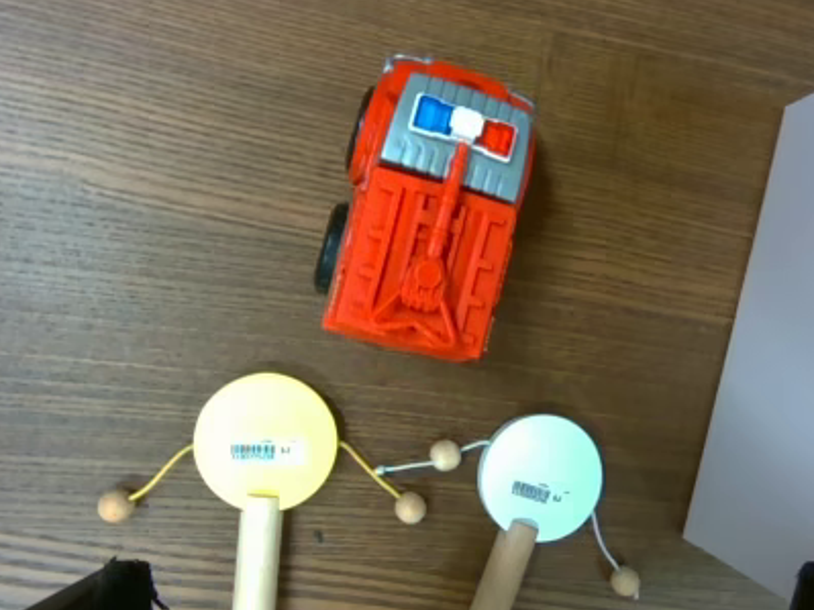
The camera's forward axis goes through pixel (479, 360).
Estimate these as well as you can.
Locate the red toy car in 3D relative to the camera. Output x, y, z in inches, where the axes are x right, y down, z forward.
[-0.4, -2.4, 7.3]
